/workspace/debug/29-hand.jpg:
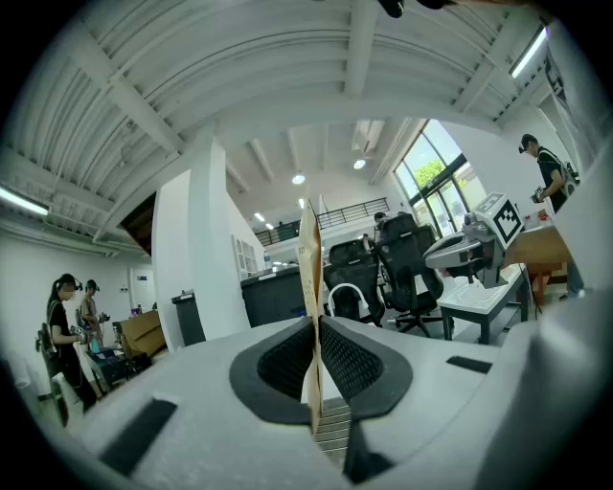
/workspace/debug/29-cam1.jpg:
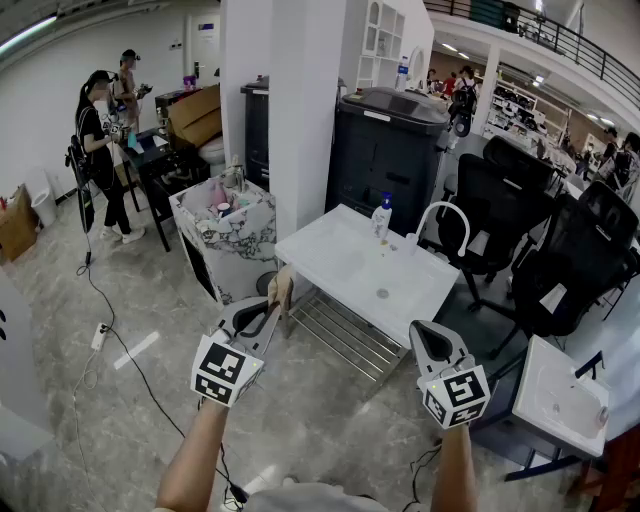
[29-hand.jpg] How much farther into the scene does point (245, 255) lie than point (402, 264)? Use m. 1.49
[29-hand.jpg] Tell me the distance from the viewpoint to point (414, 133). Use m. 3.48
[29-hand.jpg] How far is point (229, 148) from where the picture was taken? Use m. 1.22
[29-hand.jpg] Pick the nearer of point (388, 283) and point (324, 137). point (388, 283)
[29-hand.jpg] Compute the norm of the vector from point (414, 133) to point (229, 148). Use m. 5.60
